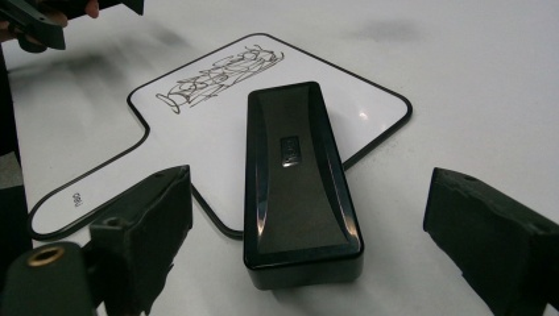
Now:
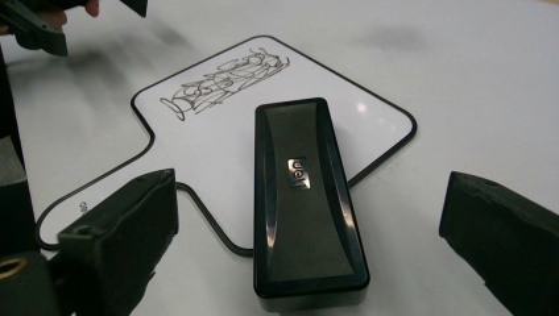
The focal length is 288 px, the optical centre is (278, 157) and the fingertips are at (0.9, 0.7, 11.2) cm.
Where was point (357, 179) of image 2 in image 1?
[353, 161]
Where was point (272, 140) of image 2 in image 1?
[264, 121]
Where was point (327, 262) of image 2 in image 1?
[319, 233]
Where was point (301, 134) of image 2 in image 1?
[293, 115]
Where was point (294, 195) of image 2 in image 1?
[286, 171]
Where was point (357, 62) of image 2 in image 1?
[352, 53]
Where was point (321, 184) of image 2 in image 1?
[313, 160]
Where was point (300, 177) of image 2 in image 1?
[291, 154]
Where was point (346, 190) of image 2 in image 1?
[339, 165]
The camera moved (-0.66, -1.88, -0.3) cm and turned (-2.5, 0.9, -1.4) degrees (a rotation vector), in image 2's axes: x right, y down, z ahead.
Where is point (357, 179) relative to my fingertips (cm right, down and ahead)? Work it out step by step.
Same point in image 1: (353, 161)
Lens distortion: small
Without the rotation = (353, 161) rotated by (2.5, -0.9, 1.4) degrees = (348, 150)
Shift in y = 150 - 179 = -29 px
Pixels from centre = 150 - 157 = -7 px
Depth = (focal length · move down - pixels from centre · move ahead) / shift = (288 · (-1.88) - (-7) · (-0.3)) / (-29) = (-541.44 - 2.1) / (-29) = -543.54 / (-29) = 18.7 cm
Right of the camera = (x - centre x) · depth / focal length = (357 - 278) · 18.7 / 288 = 5.1 cm
Down from the camera = (y - centre y) · depth / focal length = (179 - 157) · 18.7 / 288 = 1.4 cm
Offset = (right, down, depth) - fingertips = (5.1, 1.4, 18.7) - (0.9, 0.7, 11.2) = (4.2, 0.7, 7.5) cm
Is that point where the fingertips would close? no
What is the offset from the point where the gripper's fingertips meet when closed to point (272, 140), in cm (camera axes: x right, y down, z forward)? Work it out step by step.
Same point in image 1: (264, 121)
Lens distortion: small
Without the rotation = (264, 121) rotated by (2.5, -0.9, 1.4) degrees = (260, 108)
Shift in y = 108 - 140 = -32 px
Pixels from centre = 108 - 157 = -49 px
Depth = (focal length · move down - pixels from centre · move ahead) / shift = (288 · (-1.88) - (-49) · (-0.3)) / (-32) = (-541.44 - 14.7) / (-32) = -556.14 / (-32) = 17.4 cm
Right of the camera = (x - centre x) · depth / focal length = (272 - 278) · 17.4 / 288 = -0.4 cm
Down from the camera = (y - centre y) · depth / focal length = (140 - 157) · 17.4 / 288 = -1.0 cm
Offset = (right, down, depth) - fingertips = (-0.4, -1.0, 17.4) - (0.9, 0.7, 11.2) = (-1.3, -1.7, 6.2) cm
Is that point where the fingertips would close? no
